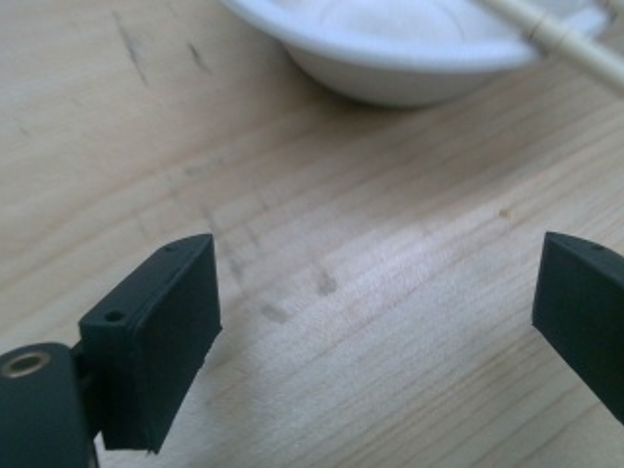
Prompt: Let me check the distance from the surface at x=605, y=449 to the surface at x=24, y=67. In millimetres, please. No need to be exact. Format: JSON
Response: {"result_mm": 228}

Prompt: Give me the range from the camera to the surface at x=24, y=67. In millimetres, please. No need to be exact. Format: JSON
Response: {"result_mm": 164}

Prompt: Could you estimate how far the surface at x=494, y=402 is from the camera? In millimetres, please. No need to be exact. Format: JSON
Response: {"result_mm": 111}

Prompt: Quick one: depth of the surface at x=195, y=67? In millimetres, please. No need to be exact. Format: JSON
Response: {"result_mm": 163}

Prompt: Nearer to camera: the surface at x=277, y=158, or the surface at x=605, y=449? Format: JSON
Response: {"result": "surface at x=605, y=449"}

